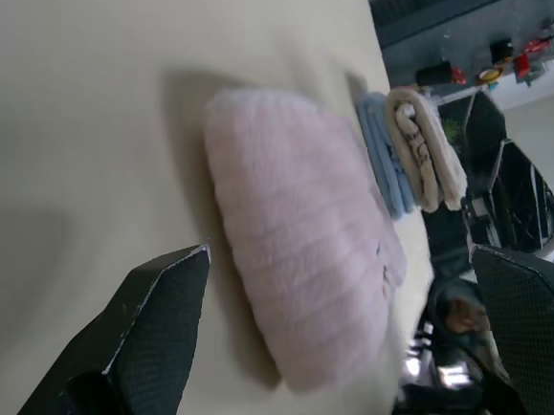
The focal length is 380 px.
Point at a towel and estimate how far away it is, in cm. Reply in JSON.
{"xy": [298, 272], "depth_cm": 15.7}
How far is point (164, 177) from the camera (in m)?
0.131
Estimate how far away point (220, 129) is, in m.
0.149
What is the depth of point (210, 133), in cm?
15.0
